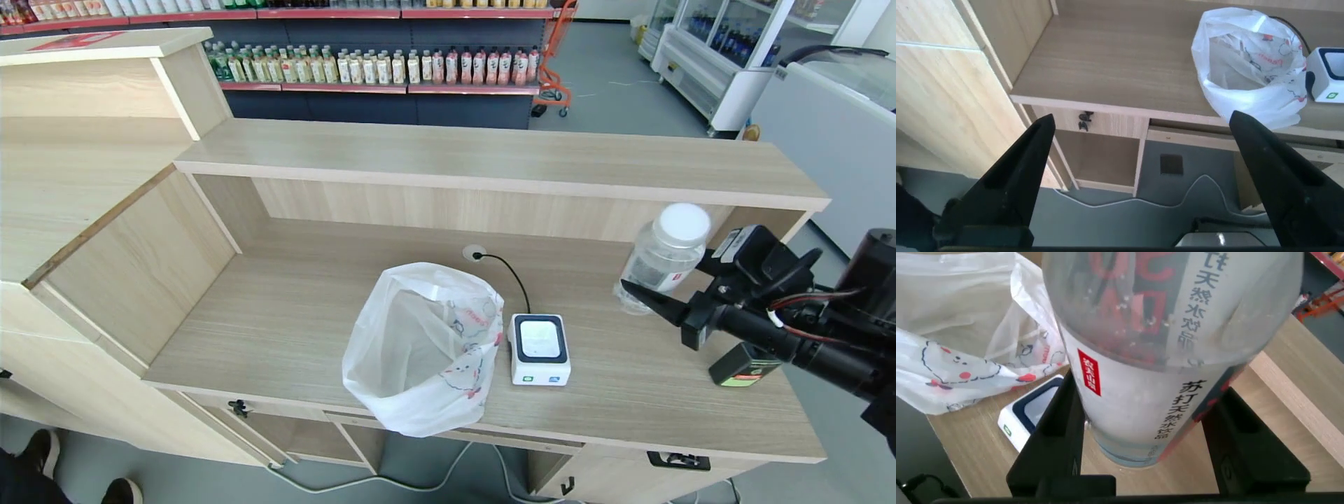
1. How far from the camera would you say the spot at pixel (1085,178) is in m?
About 1.006 meters
2. How far apart, point to point, are the spot at pixel (959,40) and the bag near (1250,63) in m?
About 0.625 meters
3. Based on this photo, what's the distance between the spot at pixel (1181,128) and the spot at pixel (1203,153) in m?
About 0.694 meters
